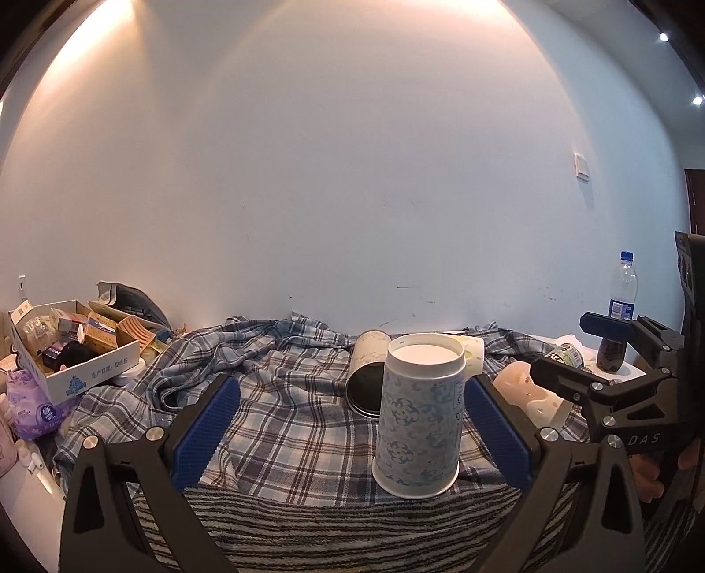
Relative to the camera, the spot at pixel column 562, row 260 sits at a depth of 0.673 metres.
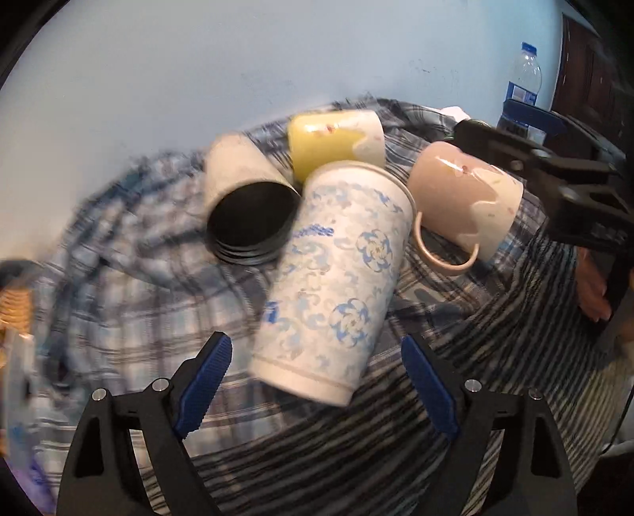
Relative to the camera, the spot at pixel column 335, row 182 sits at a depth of 0.141 metres.
